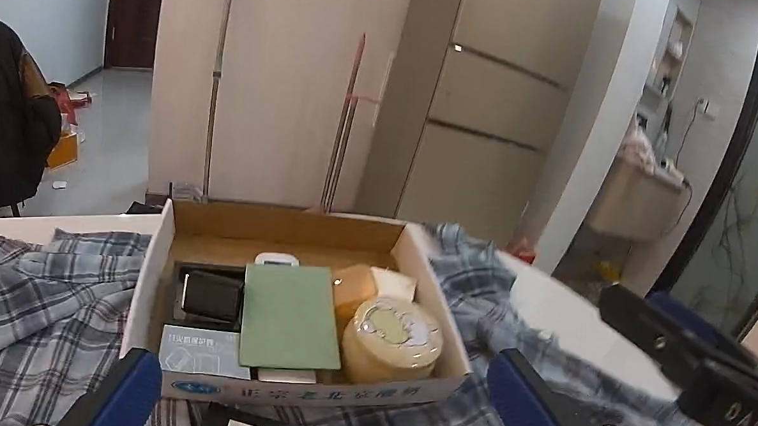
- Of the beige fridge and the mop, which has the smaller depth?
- the beige fridge
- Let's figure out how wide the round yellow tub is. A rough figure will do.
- 8 centimeters
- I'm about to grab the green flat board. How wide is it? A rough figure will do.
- 7 centimeters
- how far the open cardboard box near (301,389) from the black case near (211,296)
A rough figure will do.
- 9 centimeters
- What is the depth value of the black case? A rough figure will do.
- 27 centimeters
